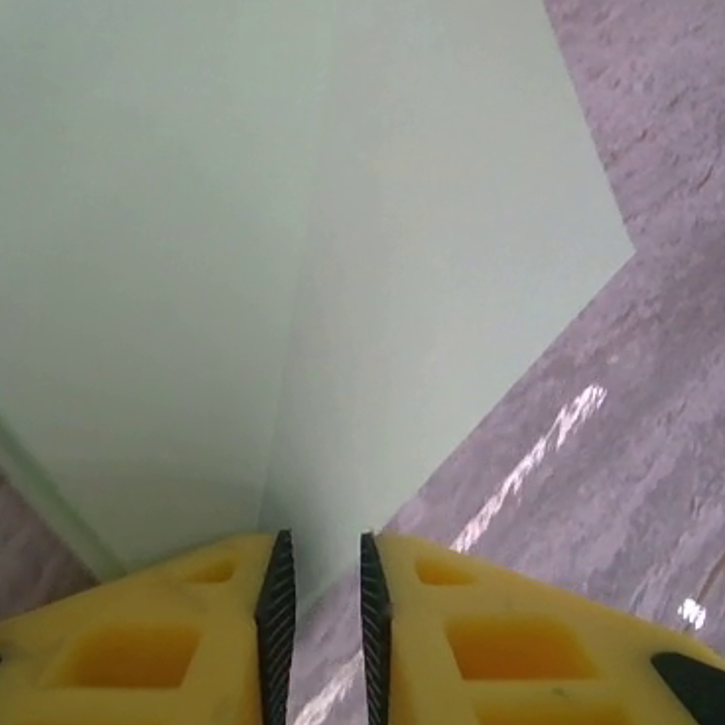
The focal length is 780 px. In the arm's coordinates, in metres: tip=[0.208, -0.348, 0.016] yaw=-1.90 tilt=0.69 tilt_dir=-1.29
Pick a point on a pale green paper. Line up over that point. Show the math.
Pale green paper: at (174, 123)
Going straight down, the gripper lands at: (300, 562)
Error right in the picture ~ -0.017 m
Error up in the picture ~ 0.053 m
Picture right, in the arm's axes = (cos(yaw), sin(yaw)) = (cos(-1.90), sin(-1.90)) = (-0.323, -0.946)
Picture up, in the arm's axes = (-sin(yaw), cos(yaw)) = (0.946, -0.323)
Move = error right * picture right + error up * picture up = -0.017 * (-0.323, -0.946) + 0.053 * (0.946, -0.323) = (0.056, -0.001) m
Goal = tip + move = (0.208, -0.348) + (0.056, -0.001) = (0.264, -0.349) m
Length of the move = sqrt(0.056**2 + (-0.001)**2) = 0.056 m
Already lined up (within 0.02 m)? 0.056 >= 0.02, so no
